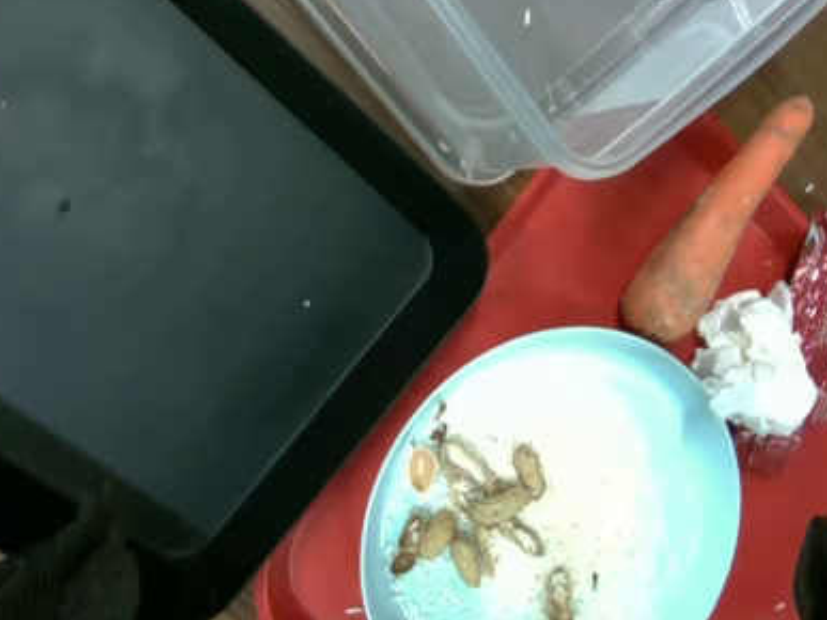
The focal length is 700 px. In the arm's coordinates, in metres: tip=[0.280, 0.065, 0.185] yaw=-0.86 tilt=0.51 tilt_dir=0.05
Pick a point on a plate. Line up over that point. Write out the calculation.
Plate: at (637, 454)
Going straight down, the gripper lands at: (307, 362)
Gap right in the picture ~ 0.152 m
Gap up in the picture ~ -0.049 m
Picture right, in the arm's axes = (cos(yaw), sin(yaw)) = (cos(-0.86), sin(-0.86)) = (0.652, -0.758)
Picture up, in the arm's axes = (-sin(yaw), cos(yaw)) = (0.758, 0.652)
Move = gap right * picture right + gap up * picture up = 0.152 * (0.652, -0.758) + (-0.049) * (0.758, 0.652) = (0.062, -0.147) m
New position = tip + move = (0.280, 0.065) + (0.062, -0.147) = (0.342, -0.082) m
Length of the move = sqrt(0.062**2 + (-0.147)**2) = 0.160 m
Lined up before moving (within 0.02 m)? 0.160 >= 0.02, so no
